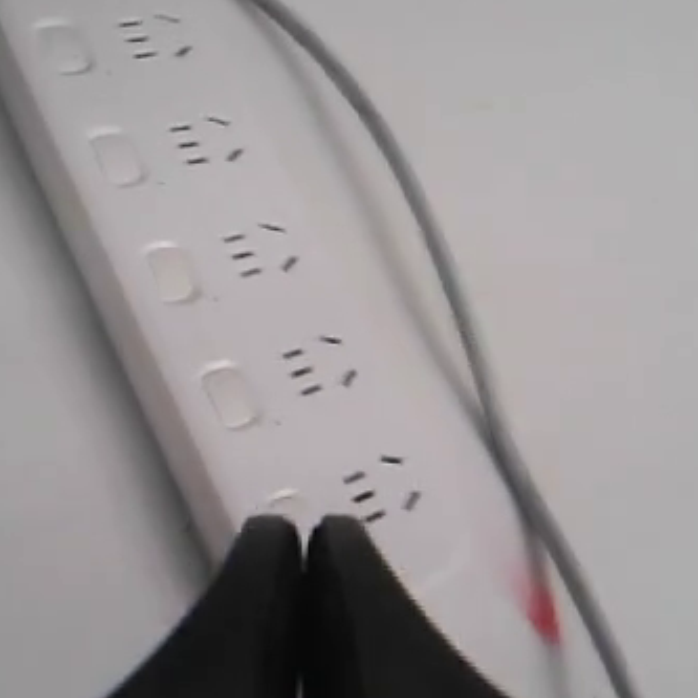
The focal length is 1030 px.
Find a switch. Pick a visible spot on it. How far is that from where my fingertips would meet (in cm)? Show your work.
Where the fingertips would meet: pixel (303, 644), depth ≈ 12.0 cm
Switch: pixel (223, 382), depth ≈ 29.8 cm
Ahead = object depth - fingertip depth = 29.8 - 12.0 = 17.8 cm
Right of the fingertips ≈ -2.1 cm
Down from the fingertips ≈ -2.5 cm
Straight-line distance = sqrt(ahead^2 + right^2 + down^2) = sqrt(17.8^2 + (-2.1)^2 + (-2.5)^2) = 18.1 cm
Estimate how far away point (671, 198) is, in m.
0.461
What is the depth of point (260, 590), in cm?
9.6
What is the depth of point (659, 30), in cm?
50.9
